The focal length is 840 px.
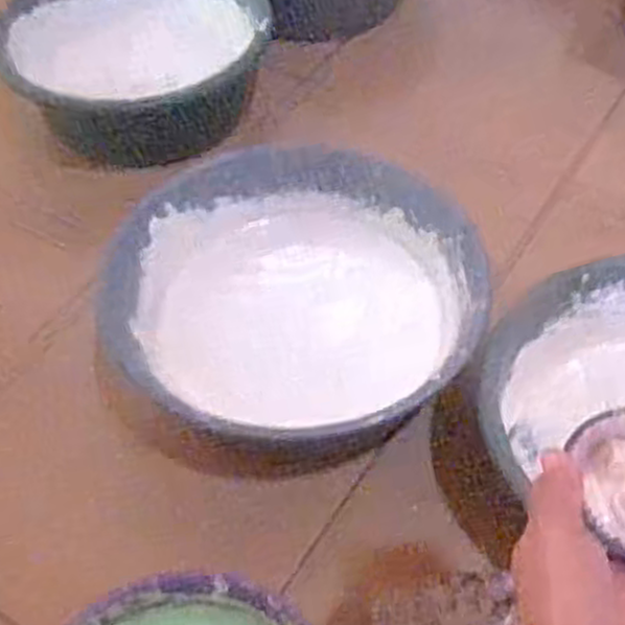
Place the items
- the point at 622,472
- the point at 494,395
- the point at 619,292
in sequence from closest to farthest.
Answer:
the point at 622,472, the point at 494,395, the point at 619,292

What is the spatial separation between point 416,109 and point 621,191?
1.005ft

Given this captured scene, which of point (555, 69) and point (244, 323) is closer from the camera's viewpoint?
point (244, 323)

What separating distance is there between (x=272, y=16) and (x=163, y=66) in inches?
7.11

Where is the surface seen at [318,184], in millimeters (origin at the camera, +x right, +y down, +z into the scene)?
(7, -145, 966)

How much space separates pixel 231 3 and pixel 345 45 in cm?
16.7

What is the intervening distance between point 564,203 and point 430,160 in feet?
0.632

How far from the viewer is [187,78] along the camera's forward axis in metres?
1.172

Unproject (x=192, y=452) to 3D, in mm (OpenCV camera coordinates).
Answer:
(-106, 124, 745)

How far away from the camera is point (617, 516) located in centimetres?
39.9

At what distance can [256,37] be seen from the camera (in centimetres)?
115.4

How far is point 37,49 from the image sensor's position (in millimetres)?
1198

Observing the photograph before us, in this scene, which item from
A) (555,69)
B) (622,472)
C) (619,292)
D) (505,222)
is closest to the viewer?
(622,472)

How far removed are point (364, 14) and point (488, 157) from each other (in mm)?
265

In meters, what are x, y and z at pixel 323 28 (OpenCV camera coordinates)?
(0.016, -0.390, 1.184)

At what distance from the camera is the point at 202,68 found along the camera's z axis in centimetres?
118.5

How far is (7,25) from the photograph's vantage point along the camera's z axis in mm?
1183

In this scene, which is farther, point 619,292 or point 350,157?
point 350,157

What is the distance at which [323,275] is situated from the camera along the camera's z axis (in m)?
0.935

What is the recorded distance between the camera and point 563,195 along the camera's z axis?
1144 mm

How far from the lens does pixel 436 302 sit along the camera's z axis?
892 mm

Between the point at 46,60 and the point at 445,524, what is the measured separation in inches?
33.14

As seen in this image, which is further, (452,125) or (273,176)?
(452,125)
